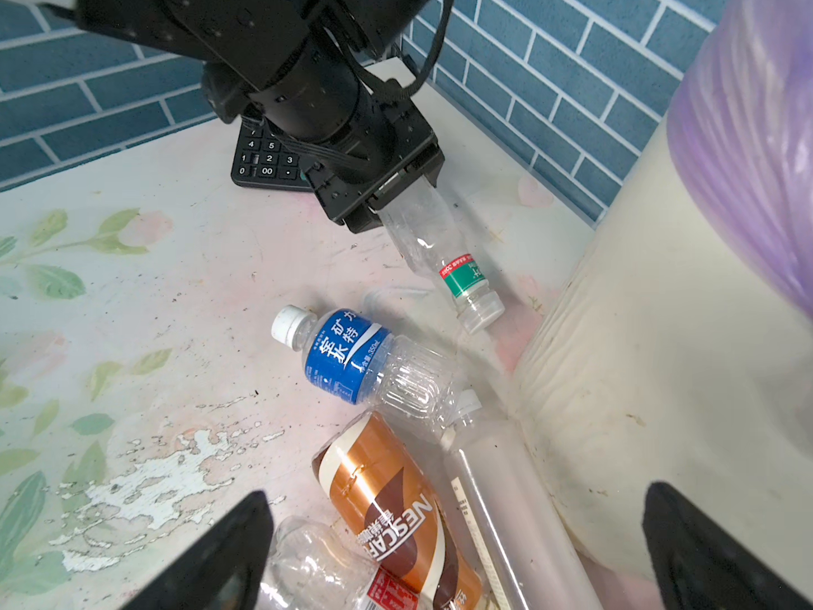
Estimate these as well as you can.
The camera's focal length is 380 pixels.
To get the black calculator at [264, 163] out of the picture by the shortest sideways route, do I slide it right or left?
left
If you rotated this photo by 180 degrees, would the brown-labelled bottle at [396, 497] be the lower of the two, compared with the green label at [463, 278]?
no
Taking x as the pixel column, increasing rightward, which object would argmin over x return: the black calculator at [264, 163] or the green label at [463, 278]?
the black calculator
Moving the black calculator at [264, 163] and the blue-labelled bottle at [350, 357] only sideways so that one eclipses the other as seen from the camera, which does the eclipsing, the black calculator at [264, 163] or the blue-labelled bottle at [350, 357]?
the blue-labelled bottle
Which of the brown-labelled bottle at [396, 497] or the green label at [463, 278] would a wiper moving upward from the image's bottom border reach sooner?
the brown-labelled bottle
